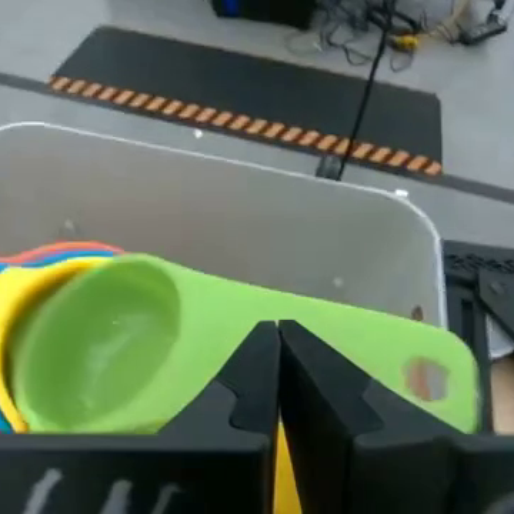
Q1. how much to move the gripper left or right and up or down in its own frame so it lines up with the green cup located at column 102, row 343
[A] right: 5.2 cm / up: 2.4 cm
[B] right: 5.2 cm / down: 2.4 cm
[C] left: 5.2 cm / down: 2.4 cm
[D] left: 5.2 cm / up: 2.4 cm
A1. [C]

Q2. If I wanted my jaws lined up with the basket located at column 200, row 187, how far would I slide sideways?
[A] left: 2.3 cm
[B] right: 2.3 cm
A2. [A]

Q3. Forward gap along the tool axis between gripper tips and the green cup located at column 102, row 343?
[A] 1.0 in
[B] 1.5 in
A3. [B]

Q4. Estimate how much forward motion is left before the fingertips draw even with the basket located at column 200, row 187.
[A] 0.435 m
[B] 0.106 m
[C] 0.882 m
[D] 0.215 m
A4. [B]

